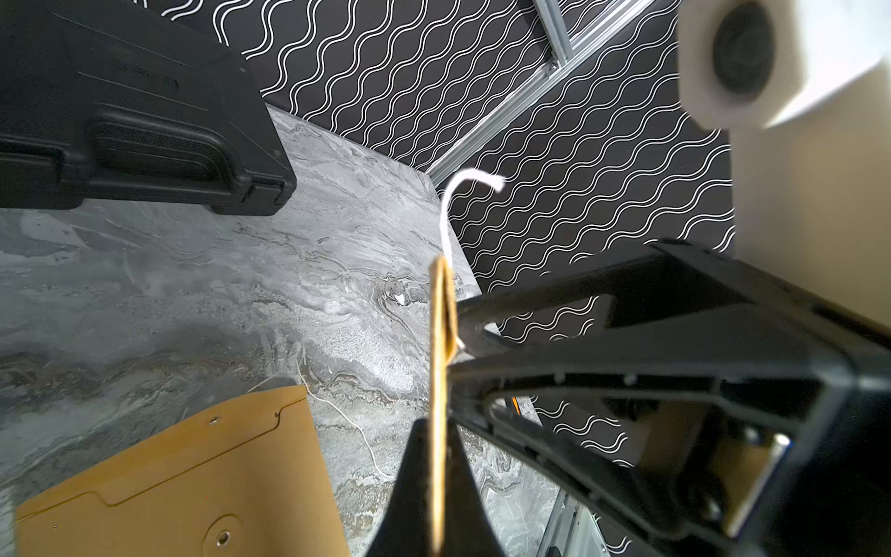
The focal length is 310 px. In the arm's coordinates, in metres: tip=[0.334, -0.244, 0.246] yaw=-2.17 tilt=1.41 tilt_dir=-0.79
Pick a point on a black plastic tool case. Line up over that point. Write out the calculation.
Black plastic tool case: pixel (134, 114)
Spot straight below the gripper: (167, 544)
Offset right in the picture ≈ -0.169 m
Offset up in the picture ≈ 0.204 m
Picture right, in the arm's axes = (cos(yaw), sin(yaw)) = (cos(-2.17), sin(-2.17)) = (-0.564, -0.826)
Picture up, in the arm's axes = (-sin(yaw), cos(yaw)) = (0.826, -0.564)
Move = offset right × picture right + offset up × picture up = -0.169 × (-0.564, -0.826) + 0.204 × (0.826, -0.564) = (0.264, 0.025) m
New position = tip + move = (0.334, -0.244) + (0.264, 0.025) = (0.598, -0.219) m
Length of the move = √(0.264² + 0.025²) = 0.265 m
Lined up to begin with (within 0.02 m)? 0.265 ≥ 0.02, so no
